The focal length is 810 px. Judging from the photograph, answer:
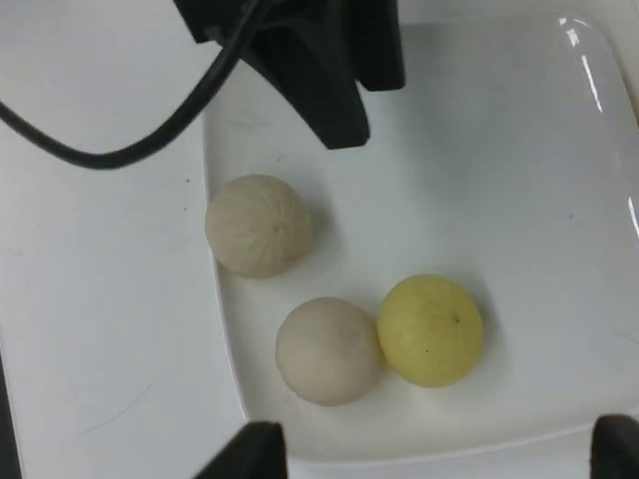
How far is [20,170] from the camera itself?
0.455 metres

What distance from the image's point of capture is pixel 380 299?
0.421 meters

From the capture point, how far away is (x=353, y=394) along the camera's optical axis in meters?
0.375

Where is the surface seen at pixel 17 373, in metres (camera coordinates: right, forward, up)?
(-0.147, 0.414, -0.066)

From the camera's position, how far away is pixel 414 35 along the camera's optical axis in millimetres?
480

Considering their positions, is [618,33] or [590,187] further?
[618,33]

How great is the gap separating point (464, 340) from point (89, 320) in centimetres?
19.0

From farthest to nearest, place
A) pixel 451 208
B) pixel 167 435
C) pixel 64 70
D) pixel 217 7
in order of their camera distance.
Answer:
pixel 64 70, pixel 451 208, pixel 167 435, pixel 217 7

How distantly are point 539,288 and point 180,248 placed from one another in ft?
0.631

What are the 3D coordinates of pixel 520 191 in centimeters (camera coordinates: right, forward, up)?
(11.2, 44.4, 2.7)

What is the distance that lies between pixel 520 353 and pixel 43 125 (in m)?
0.287

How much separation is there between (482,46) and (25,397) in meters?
0.314

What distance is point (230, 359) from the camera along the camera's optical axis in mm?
396

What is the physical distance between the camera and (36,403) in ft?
1.340

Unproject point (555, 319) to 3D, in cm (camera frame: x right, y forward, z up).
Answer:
(12.5, 41.6, -4.2)

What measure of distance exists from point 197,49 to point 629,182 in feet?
0.848

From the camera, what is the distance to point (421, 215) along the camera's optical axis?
439 mm

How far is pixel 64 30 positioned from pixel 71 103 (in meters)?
0.048

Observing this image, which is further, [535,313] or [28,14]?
[28,14]

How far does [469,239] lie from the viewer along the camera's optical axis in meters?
0.434

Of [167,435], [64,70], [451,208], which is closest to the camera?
[167,435]

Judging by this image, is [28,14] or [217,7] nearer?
[217,7]

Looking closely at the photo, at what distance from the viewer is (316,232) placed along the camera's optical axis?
17.13 inches
